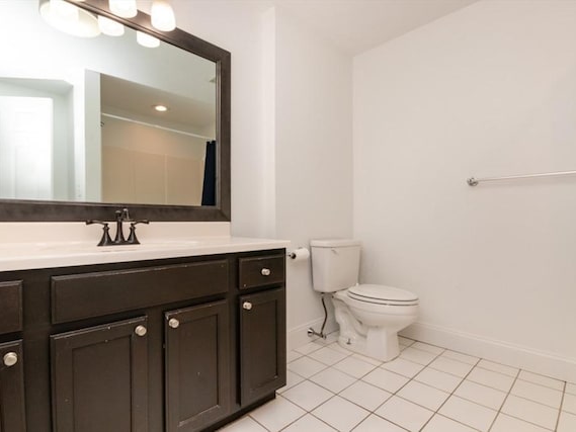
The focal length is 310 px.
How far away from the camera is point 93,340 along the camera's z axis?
35.6 inches

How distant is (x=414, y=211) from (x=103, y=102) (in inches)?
79.6

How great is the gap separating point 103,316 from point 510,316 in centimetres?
212

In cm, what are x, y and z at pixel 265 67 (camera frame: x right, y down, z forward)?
(-15, -98, 203)

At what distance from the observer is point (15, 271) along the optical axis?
79 cm

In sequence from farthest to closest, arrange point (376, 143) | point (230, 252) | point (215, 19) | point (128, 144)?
1. point (376, 143)
2. point (215, 19)
3. point (128, 144)
4. point (230, 252)

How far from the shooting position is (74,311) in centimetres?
87

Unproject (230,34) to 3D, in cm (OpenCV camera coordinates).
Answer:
(-35, -109, 186)

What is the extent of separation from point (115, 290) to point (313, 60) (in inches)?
79.2

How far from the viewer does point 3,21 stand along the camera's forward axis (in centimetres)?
119

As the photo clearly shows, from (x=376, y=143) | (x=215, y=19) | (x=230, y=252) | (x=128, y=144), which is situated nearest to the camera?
(x=230, y=252)

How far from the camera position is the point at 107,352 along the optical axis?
3.07 feet

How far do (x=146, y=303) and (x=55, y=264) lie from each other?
284 millimetres

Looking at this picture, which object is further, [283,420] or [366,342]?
[366,342]

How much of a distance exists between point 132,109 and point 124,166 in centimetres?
29

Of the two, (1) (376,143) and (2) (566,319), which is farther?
(1) (376,143)

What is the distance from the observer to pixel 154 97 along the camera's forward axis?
5.19 feet

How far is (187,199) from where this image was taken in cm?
166

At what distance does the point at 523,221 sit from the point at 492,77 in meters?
0.91

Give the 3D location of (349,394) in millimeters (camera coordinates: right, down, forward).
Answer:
(308, 889, 1535)

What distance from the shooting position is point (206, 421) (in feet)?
3.80

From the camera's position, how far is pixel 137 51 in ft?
4.96

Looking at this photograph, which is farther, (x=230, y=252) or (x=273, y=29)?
(x=273, y=29)
